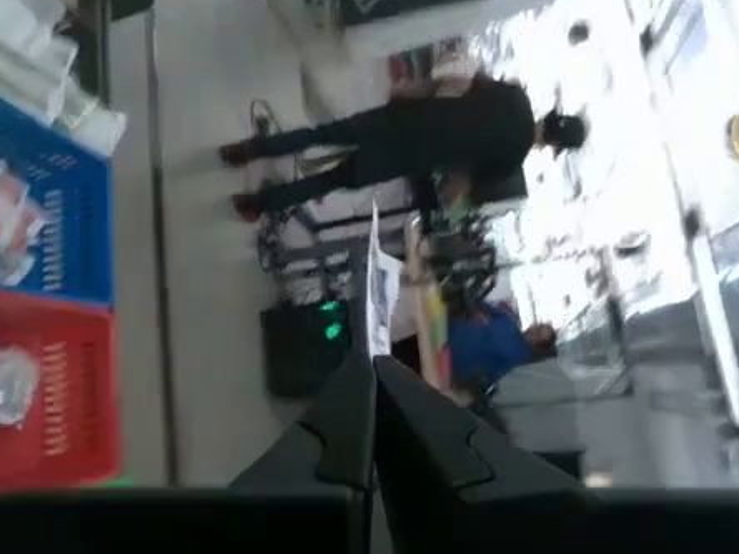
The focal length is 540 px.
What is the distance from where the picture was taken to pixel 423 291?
2.911m

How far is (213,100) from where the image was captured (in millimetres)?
2731

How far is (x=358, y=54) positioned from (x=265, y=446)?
3.863m

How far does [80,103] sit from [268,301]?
8.898ft

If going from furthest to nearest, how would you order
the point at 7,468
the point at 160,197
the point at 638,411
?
the point at 638,411, the point at 160,197, the point at 7,468

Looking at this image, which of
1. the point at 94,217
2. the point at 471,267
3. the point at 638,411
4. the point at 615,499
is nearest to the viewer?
the point at 615,499

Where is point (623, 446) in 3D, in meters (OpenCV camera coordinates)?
(1.771, 1.195, 3.920)

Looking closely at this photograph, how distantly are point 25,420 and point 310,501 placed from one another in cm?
38.5

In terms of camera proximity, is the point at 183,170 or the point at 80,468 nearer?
the point at 80,468

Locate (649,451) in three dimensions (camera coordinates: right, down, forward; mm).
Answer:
(1926, 1211, 3869)

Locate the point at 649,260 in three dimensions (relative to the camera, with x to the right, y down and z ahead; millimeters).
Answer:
(2024, -120, 4092)

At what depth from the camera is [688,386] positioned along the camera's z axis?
3876 mm

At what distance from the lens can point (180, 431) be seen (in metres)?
1.983

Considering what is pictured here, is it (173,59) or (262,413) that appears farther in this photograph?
(262,413)

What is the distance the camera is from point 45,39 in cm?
32.5

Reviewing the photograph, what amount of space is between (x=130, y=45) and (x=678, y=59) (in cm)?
357.7

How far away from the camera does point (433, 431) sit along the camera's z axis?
73mm

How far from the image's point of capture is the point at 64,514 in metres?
0.033

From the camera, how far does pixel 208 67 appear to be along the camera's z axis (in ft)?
9.012

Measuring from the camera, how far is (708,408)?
382.5 centimetres

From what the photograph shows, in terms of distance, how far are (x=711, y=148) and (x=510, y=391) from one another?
2.082 m

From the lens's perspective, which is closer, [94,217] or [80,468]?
[80,468]

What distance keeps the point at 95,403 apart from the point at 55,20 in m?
0.257
